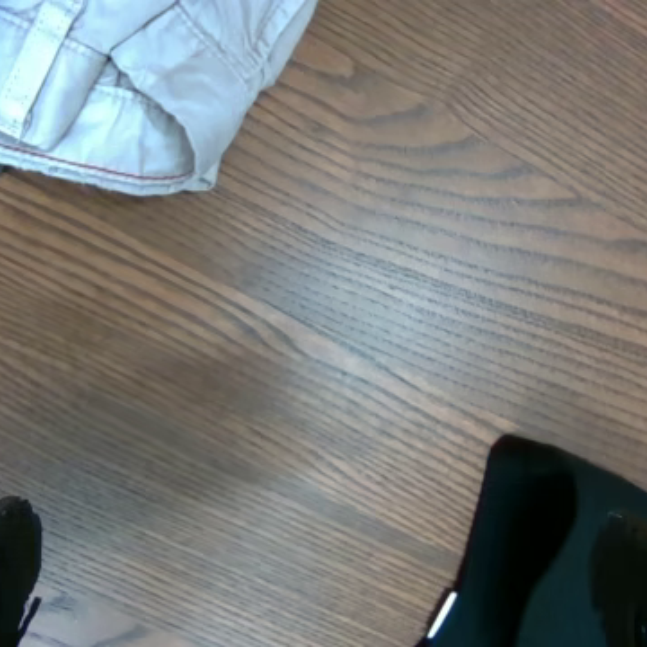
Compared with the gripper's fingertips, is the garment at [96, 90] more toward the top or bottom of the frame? top
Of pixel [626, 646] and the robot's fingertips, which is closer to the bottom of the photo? pixel [626, 646]
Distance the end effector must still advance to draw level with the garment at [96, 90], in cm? about 16.1 centimeters
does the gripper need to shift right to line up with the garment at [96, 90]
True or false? false
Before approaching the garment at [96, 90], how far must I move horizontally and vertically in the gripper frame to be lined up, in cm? left: 8.3 centimeters / up: 5.6 centimeters
